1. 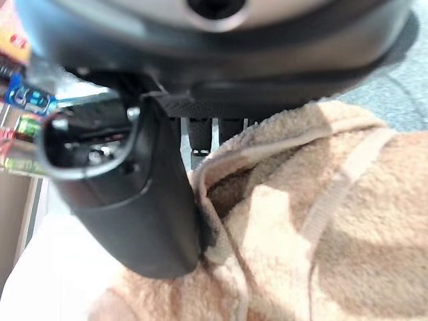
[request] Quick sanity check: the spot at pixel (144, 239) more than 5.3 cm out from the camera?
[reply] yep
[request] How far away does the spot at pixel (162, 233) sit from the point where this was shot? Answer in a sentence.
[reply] The camera's distance to the spot at pixel (162, 233) comes out to 7.1 cm.
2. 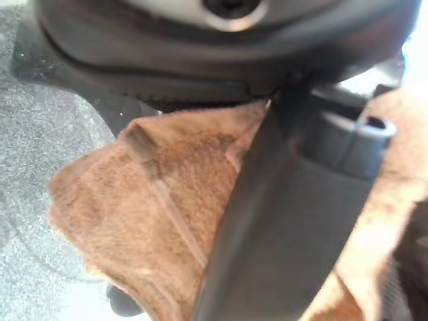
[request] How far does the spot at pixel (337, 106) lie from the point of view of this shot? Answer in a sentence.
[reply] In camera coordinates, the spot at pixel (337, 106) has a depth of 5.2 cm.
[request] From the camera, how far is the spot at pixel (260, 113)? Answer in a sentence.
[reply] Relative to the camera, the spot at pixel (260, 113) sits at a depth of 6.9 cm.
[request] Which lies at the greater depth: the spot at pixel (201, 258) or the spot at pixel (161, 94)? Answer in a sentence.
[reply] Between the spot at pixel (161, 94) and the spot at pixel (201, 258), the one that lies farther from the camera is the spot at pixel (201, 258).
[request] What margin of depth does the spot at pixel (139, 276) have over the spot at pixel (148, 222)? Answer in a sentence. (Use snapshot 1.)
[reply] Along the depth axis, the spot at pixel (139, 276) lies beyond the spot at pixel (148, 222) by 2.2 cm.
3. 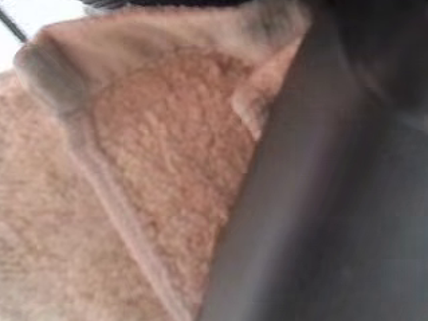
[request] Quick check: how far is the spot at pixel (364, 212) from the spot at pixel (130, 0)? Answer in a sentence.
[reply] Measured in 3D, the distance from the spot at pixel (364, 212) to the spot at pixel (130, 0) is 5.7 cm.
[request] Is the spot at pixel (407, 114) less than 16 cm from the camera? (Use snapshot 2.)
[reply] yep
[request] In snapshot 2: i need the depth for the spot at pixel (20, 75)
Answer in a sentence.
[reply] The z-distance from the camera to the spot at pixel (20, 75) is 26.1 cm.
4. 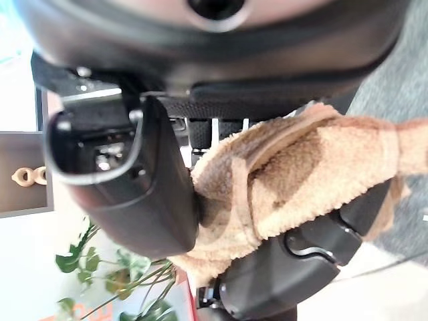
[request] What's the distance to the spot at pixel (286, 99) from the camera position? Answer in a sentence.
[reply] The spot at pixel (286, 99) appears at a camera distance of 6.4 cm.
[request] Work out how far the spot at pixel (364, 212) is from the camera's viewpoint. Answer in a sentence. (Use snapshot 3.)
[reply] The depth of the spot at pixel (364, 212) is 6.6 cm.
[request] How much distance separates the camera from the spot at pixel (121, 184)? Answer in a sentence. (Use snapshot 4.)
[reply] The range from the camera to the spot at pixel (121, 184) is 5.3 cm.
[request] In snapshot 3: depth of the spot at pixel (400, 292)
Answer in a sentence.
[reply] The estimated depth of the spot at pixel (400, 292) from the camera is 8.0 cm.
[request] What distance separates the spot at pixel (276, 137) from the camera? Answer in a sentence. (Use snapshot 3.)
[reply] The spot at pixel (276, 137) has a depth from the camera of 6.9 cm.
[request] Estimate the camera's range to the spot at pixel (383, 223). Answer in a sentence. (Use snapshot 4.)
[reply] The camera depth at the spot at pixel (383, 223) is 8.2 cm.
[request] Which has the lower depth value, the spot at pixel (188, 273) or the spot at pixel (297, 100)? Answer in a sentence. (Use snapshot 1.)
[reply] Weighing the spot at pixel (188, 273) against the spot at pixel (297, 100) for camera distance, the nearer is the spot at pixel (297, 100).
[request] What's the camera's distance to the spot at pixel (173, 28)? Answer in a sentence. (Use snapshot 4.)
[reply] The spot at pixel (173, 28) has a depth from the camera of 3.8 cm.
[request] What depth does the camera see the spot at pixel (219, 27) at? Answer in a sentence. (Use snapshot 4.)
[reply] The z-distance from the camera to the spot at pixel (219, 27) is 3.9 cm.
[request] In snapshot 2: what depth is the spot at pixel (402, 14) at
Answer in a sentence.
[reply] The depth of the spot at pixel (402, 14) is 4.2 cm.
